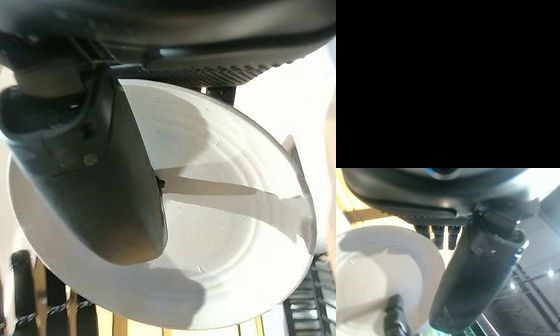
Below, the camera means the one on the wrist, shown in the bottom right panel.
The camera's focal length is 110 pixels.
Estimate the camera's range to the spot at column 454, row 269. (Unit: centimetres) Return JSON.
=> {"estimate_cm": 6.8}
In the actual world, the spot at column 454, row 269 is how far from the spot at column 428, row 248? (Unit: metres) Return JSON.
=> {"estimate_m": 0.085}
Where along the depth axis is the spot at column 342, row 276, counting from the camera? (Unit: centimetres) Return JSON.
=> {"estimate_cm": 13.2}
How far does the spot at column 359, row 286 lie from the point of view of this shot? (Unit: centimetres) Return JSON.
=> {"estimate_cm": 13.7}
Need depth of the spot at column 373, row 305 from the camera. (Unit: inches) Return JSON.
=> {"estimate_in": 5.5}
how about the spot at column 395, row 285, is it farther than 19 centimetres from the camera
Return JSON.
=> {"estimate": false}
